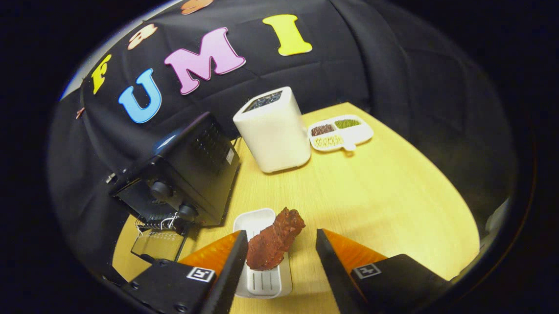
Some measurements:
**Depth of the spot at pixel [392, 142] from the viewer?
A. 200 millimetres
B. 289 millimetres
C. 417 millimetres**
B

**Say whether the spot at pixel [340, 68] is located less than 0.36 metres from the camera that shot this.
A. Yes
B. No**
B

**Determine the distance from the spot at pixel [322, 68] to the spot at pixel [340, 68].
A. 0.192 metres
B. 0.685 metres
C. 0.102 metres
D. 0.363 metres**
C

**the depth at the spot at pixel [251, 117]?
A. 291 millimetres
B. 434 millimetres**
A

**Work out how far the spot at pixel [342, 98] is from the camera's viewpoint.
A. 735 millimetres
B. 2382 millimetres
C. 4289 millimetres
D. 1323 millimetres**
A

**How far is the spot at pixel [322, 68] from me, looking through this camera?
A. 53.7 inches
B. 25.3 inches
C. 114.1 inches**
B

